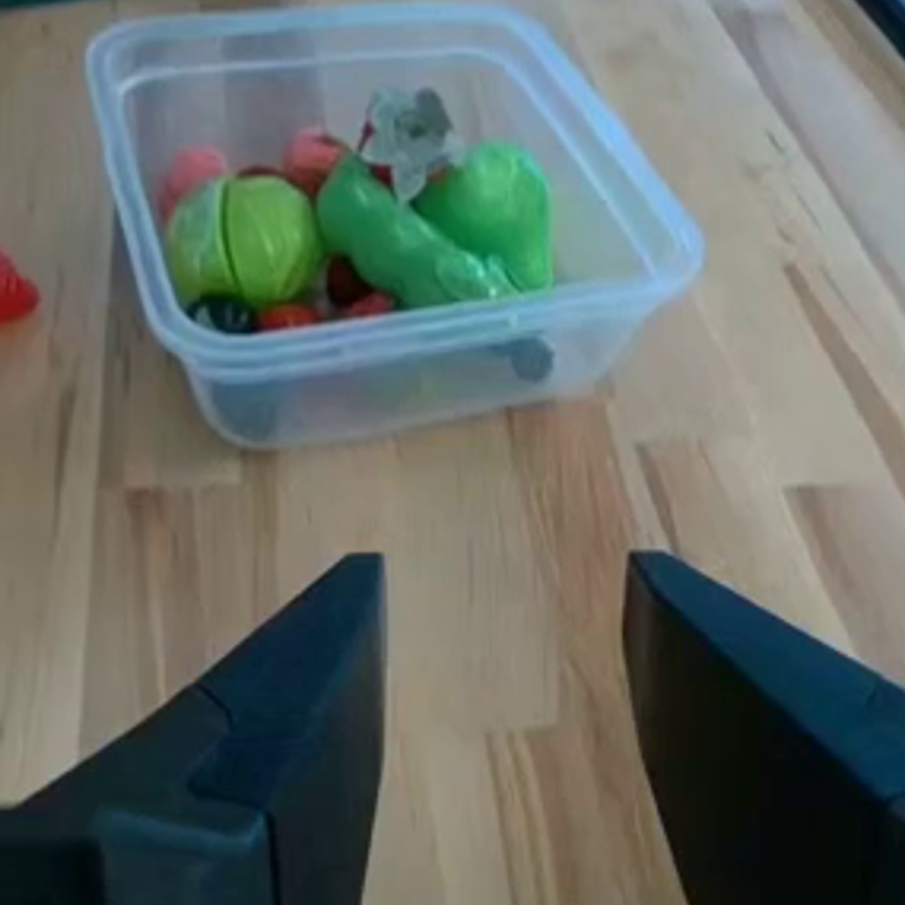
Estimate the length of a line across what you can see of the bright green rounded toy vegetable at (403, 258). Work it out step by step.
True size ≈ 2.7 cm
Edge pixels: (381, 288), (429, 224)
Size in pixels = √((429 - 381)² + (288 - 224)²) = 80 px
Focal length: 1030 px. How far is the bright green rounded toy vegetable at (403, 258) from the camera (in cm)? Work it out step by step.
Depth = focal length × true size / size in pixels = 1030 × 2.7 / 80 = 34.8 cm
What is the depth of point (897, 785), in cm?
6.0
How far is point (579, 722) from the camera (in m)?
0.279
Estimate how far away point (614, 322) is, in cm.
32.1
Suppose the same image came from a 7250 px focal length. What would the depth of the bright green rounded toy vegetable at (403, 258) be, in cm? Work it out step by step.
Depth = focal length × true size / size in pixels = 7250 × 2.7 / 80 = 244.7 cm
